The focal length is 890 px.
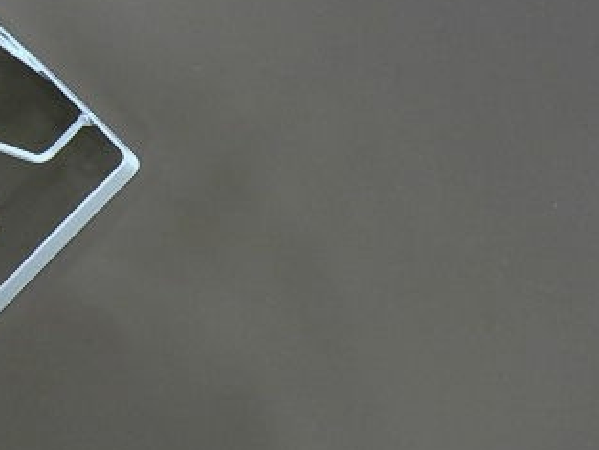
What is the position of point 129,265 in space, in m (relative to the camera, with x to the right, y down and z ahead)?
(-0.072, 0.017, 0.384)

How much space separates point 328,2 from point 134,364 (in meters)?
0.174

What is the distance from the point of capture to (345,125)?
0.376m

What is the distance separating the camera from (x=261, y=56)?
1.269ft

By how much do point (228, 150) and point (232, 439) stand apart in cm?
12.1

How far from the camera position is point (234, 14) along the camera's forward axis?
0.392 m

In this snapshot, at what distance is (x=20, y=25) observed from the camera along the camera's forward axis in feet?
1.343

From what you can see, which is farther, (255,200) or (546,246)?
(255,200)

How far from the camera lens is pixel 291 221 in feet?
1.226

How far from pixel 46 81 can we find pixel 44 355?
4.67 inches

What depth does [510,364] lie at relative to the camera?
34.8 centimetres

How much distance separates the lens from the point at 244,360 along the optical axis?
36.8cm

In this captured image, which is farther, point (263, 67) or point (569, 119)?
point (263, 67)

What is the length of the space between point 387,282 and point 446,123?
0.071 metres

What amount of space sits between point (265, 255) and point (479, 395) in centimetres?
10.5

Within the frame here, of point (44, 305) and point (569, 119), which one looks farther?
point (44, 305)

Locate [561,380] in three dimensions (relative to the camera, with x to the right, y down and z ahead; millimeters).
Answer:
(103, 61, 343)

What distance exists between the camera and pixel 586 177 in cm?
35.4

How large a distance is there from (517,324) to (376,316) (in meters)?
0.057

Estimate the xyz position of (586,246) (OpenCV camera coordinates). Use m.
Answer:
(0.115, 0.008, 0.349)

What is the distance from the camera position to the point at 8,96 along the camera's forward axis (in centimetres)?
40.3
